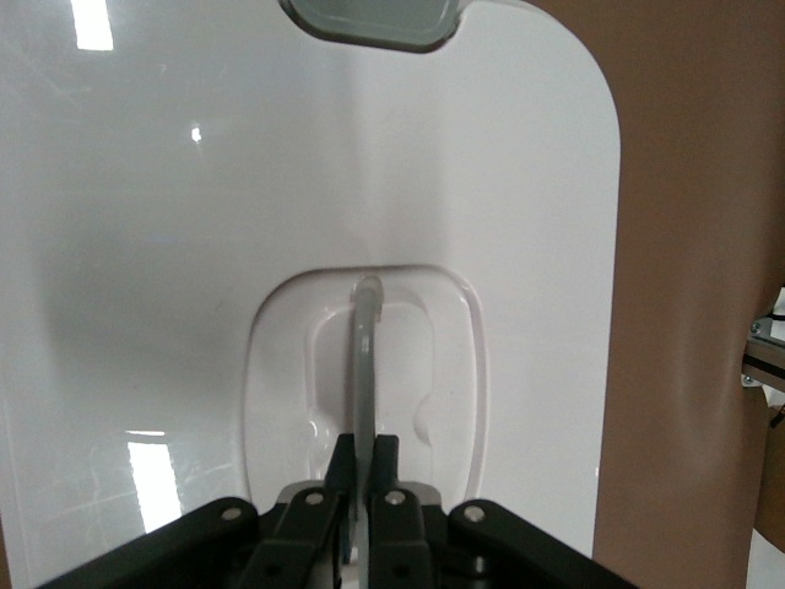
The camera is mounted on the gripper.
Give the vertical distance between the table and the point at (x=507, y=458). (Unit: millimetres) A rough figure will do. 266 mm
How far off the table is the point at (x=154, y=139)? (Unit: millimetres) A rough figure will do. 287 mm
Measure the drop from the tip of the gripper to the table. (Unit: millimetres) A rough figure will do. 315 mm
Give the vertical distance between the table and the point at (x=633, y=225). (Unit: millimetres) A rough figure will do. 0 mm
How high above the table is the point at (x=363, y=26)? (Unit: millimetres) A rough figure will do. 275 mm
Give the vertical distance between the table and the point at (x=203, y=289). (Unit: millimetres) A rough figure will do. 284 mm
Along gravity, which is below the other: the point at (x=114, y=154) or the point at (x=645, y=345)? the point at (x=645, y=345)
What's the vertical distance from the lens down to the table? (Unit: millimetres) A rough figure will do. 464 mm
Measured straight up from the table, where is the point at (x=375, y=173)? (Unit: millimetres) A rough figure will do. 273 mm
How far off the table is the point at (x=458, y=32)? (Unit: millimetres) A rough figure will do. 272 mm
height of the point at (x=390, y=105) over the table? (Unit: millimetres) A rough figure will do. 272 mm
